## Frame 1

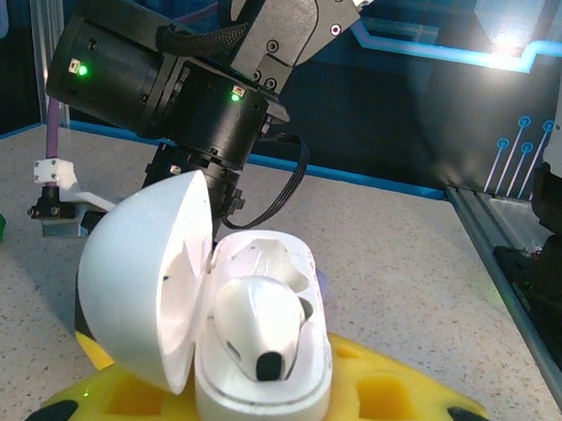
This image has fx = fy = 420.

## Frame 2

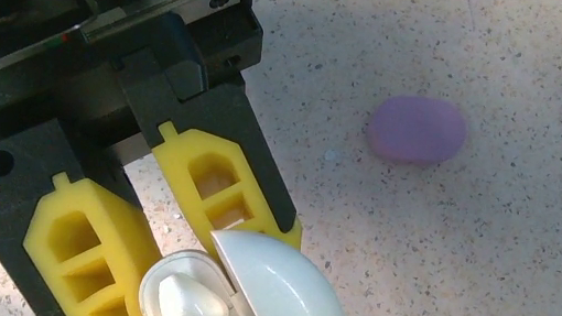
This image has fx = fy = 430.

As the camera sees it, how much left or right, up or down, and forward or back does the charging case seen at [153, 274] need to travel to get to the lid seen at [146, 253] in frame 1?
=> Left 0.2 cm, then up 0.3 cm, then forward 0.2 cm
